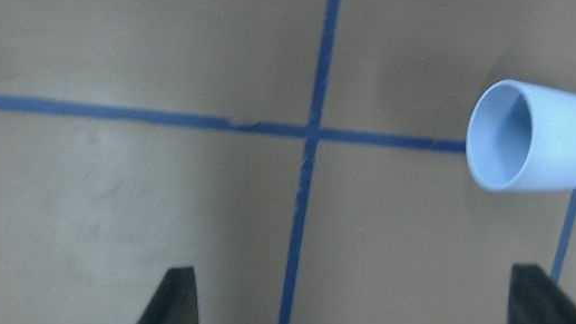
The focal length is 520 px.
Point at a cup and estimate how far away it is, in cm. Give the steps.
Position in the image: (536, 137)
Edge pixels: (552, 89), (552, 189)
Size in pixels = 189 − 89 = 100 px
Real size ≈ 7.1 cm
Distance from the camera = focal length × real size ÷ size in pixels = 520 × 7.1 ÷ 100 = 36.9 cm
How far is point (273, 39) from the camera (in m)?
0.379
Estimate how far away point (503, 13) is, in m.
0.403
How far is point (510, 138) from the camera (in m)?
0.404
